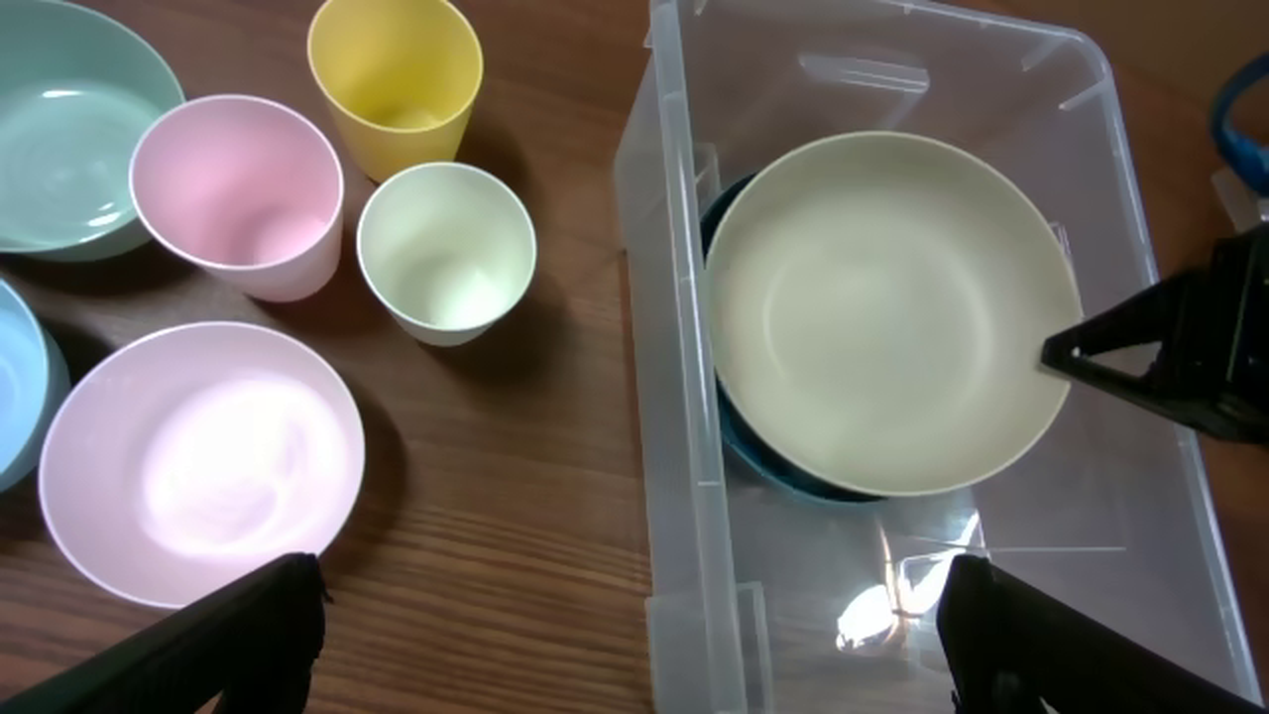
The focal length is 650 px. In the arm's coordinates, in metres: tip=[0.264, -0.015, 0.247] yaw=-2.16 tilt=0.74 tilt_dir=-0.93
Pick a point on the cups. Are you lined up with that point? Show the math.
Cups: pixel (447, 246)
Spot straight below the gripper: (488, 528)
Error right in the image ≈ -0.032 m
Error up in the image ≈ 0.149 m
Image right, in the arm's axes = (cos(yaw), sin(yaw)) = (cos(-2.16), sin(-2.16)) = (-0.556, -0.831)
Image up, in the arm's axes = (-sin(yaw), cos(yaw)) = (0.831, -0.556)
Move = error right × image right + error up × image up = -0.032 × (-0.556, -0.831) + 0.149 × (0.831, -0.556) = (0.142, -0.056) m
New position = tip + move = (0.264, -0.015) + (0.142, -0.056) = (0.406, -0.071) m
Length of the move = √(0.142² + (-0.056)²) = 0.153 m
Lined up (within 0.02 m)? 0.153 ≥ 0.02, so no
